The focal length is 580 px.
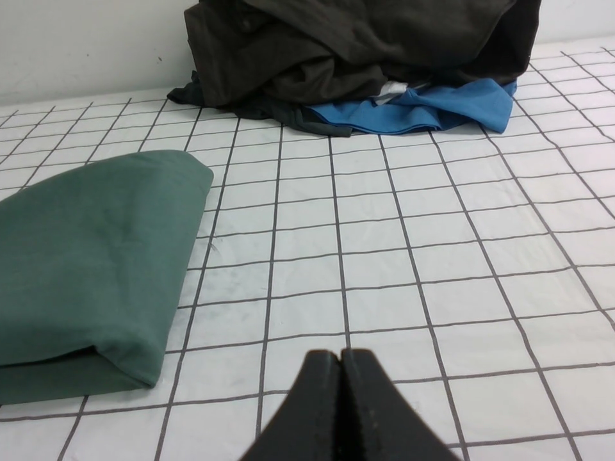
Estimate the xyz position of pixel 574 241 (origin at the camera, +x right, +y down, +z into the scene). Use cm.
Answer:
(17.9, 0.8, 38.7)

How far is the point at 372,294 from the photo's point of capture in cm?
36.9

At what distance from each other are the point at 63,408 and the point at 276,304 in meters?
0.133

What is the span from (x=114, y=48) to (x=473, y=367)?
638 mm

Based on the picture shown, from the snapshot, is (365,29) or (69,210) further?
(365,29)

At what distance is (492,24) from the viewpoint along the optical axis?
551 mm

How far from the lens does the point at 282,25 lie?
60.0 cm

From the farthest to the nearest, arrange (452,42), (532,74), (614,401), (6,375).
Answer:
(532,74), (452,42), (6,375), (614,401)

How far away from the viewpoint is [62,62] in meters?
0.767

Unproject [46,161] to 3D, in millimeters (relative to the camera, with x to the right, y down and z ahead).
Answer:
(-270, -72, 613)

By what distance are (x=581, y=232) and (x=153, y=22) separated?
575 mm

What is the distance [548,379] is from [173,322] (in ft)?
0.724

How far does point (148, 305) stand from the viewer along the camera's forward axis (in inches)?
12.95

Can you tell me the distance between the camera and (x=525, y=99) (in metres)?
0.601

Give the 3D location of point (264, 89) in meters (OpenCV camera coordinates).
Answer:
(-0.046, -0.151, 0.629)

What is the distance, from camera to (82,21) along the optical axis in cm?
73.7

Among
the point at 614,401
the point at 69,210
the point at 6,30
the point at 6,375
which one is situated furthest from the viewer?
the point at 6,30

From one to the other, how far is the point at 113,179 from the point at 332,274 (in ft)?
0.573

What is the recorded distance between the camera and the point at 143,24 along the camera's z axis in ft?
2.426

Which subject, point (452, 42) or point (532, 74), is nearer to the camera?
point (452, 42)

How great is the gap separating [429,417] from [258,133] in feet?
1.279

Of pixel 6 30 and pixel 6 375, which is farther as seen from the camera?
pixel 6 30

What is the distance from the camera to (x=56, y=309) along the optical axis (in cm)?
30.9
